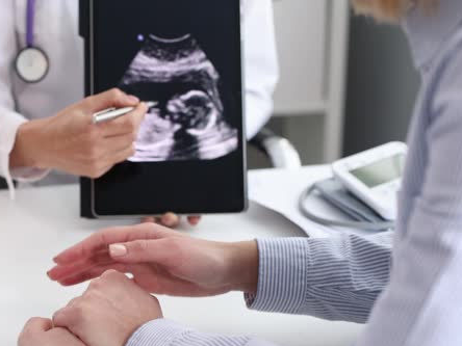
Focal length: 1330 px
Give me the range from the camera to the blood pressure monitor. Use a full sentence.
From the lens, the blood pressure monitor is about 5.0 feet away.
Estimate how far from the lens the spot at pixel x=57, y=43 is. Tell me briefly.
The spot at pixel x=57, y=43 sits 5.8 feet from the camera.
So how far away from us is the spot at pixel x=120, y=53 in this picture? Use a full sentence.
From where the picture was taken, the spot at pixel x=120, y=53 is about 4.8 feet away.
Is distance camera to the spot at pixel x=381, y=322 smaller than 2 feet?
No
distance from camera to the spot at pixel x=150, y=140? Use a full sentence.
The image puts the spot at pixel x=150, y=140 at a depth of 4.9 feet.
